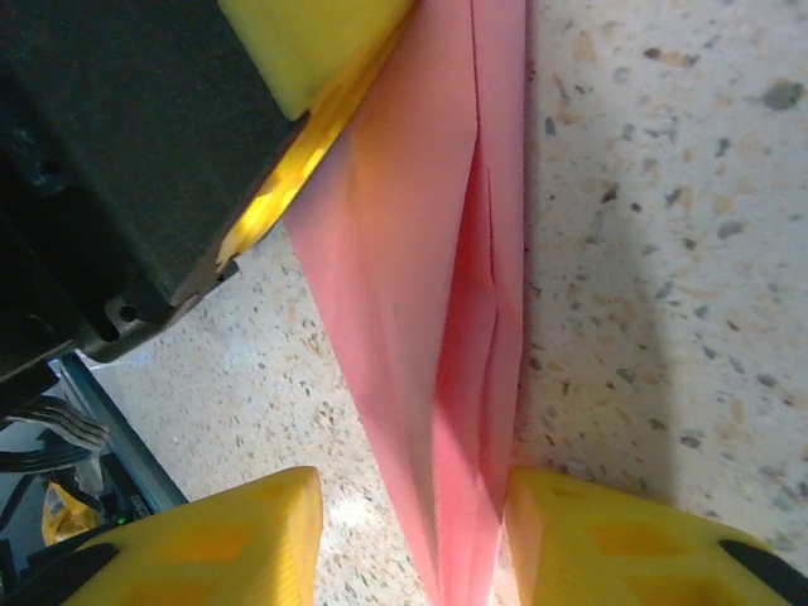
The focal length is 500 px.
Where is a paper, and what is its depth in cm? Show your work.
Pixel: (405, 221)
Edges: (400, 522), (405, 34)
Span in the image = sqrt((405 - 400)^2 + (522 - 34)^2) = 488 px
True span ≈ 11.0 cm
Depth = focal length * true span / span in the image = 500 * 11.0 / 488 = 11.3 cm
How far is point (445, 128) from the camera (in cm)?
9.2
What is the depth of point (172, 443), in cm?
27.2
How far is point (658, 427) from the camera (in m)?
0.075
